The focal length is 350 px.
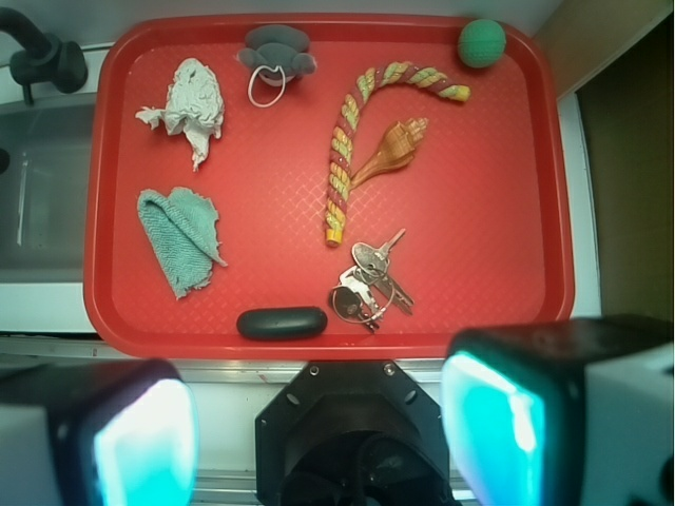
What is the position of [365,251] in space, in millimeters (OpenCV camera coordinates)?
(37, -6, 292)

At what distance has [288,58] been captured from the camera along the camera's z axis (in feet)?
0.896

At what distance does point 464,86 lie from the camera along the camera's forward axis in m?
0.299

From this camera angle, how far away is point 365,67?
0.310 meters

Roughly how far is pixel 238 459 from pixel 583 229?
368 mm

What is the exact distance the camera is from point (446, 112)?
308 millimetres

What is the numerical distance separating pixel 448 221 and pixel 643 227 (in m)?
0.159

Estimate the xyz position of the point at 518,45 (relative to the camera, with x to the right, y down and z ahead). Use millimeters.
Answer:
(188, -201, 310)

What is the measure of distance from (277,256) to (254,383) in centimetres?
10.7

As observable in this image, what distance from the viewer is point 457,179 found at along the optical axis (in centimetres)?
30.3

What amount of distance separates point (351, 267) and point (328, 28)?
0.707 feet

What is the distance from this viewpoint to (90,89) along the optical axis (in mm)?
309

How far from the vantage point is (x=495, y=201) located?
0.302 m

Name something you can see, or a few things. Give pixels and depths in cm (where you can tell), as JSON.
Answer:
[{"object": "grey plush toy", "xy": [277, 51], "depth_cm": 27.2}, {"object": "red tray", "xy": [507, 316]}, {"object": "white paper", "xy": [190, 99], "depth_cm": 27.1}]

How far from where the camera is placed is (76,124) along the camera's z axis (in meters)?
0.305
